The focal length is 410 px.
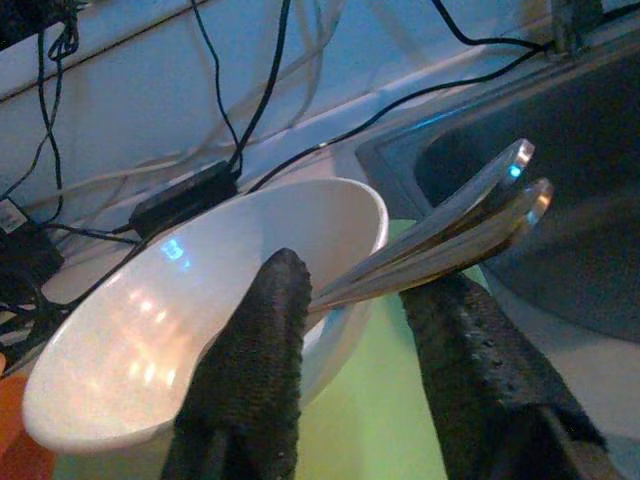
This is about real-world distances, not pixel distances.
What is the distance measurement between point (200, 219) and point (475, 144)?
30.5 centimetres

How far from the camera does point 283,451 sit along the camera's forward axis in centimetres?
6.1

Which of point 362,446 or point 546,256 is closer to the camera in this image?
point 362,446

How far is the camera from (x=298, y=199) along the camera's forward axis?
21.7 centimetres

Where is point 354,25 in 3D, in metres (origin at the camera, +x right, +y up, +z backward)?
(0.033, 0.239, -0.447)

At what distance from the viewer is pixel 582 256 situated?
43.6cm

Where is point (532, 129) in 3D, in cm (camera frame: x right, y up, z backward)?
(21.9, 11.6, -42.2)

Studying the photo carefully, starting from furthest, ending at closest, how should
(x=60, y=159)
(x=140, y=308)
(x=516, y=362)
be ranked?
(x=60, y=159) → (x=140, y=308) → (x=516, y=362)

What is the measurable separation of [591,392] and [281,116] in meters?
0.43

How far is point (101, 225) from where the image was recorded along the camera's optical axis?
52.5 centimetres

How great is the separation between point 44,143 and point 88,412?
443 mm

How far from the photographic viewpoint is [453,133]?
0.41 m

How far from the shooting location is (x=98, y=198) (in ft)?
1.69

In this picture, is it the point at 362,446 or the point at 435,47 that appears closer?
the point at 362,446

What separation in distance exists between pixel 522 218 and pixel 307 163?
1.380 ft

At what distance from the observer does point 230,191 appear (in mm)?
482

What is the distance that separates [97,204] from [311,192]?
0.42m

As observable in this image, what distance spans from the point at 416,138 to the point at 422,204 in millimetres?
134

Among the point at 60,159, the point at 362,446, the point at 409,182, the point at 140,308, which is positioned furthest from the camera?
the point at 60,159

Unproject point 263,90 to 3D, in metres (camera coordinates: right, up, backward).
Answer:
(-0.071, 0.173, -0.467)

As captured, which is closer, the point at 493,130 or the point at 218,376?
the point at 218,376

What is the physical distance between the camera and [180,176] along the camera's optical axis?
0.51 metres

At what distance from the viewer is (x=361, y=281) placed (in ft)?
0.32
